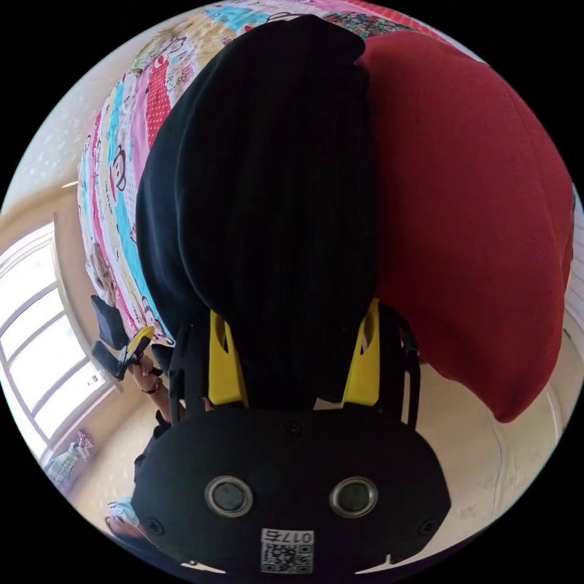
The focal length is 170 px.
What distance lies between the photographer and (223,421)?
44 mm

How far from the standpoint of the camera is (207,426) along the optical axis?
0.042 m

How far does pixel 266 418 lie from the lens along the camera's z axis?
47 mm

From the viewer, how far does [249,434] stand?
0.137ft

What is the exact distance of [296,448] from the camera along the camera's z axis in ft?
0.126

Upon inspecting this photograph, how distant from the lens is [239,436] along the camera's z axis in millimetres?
41

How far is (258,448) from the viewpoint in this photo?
0.038 m

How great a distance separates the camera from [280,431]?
0.141ft
